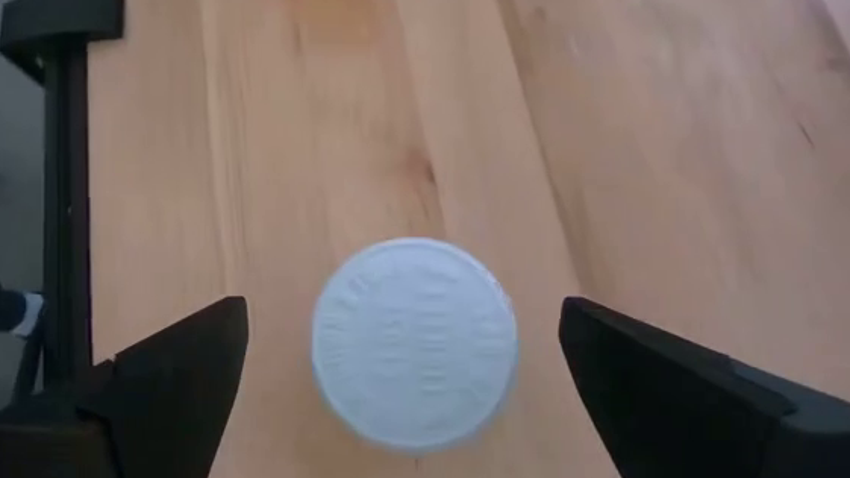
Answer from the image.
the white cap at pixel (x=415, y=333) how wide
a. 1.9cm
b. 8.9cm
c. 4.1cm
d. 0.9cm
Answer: c
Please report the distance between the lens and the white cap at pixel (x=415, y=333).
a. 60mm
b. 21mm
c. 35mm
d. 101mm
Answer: d
